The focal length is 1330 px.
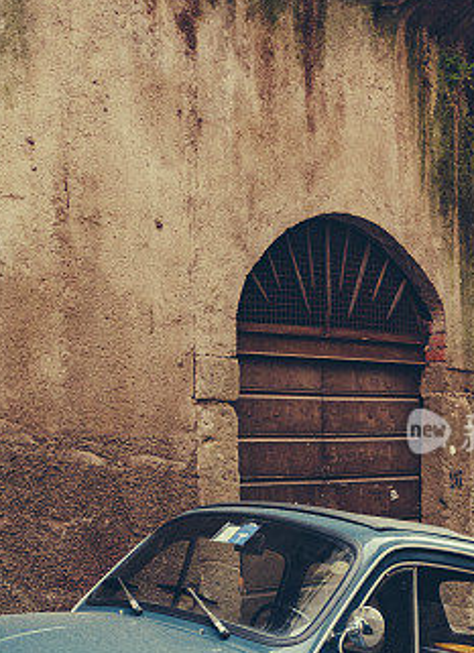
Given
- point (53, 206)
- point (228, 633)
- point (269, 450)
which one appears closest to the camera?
point (228, 633)

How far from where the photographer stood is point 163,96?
7341 mm

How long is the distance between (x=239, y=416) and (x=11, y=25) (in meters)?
2.58

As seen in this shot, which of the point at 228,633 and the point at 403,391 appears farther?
the point at 403,391

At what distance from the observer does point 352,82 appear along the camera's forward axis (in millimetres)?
8482

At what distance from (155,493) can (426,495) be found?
9.04 ft

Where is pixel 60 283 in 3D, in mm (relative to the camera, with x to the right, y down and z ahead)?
(-899, -215, 6740)

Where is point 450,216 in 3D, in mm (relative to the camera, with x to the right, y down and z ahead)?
(1438, -733, 9169)

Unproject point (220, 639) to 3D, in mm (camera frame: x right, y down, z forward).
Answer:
(-56, 1103, 4611)

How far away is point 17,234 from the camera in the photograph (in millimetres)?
6583

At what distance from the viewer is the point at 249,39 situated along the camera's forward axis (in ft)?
25.7

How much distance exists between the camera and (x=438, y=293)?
29.7 feet

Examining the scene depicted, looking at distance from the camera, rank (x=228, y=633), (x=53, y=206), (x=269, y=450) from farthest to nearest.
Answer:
(x=269, y=450) > (x=53, y=206) > (x=228, y=633)

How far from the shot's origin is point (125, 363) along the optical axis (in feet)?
23.0

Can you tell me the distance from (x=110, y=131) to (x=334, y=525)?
113 inches

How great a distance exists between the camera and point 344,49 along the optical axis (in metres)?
8.43

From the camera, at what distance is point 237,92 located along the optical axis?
7.75m

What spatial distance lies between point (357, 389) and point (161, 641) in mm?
4405

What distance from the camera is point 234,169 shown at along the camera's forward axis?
770 centimetres

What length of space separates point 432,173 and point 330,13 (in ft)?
4.41

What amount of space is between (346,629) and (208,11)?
412 centimetres
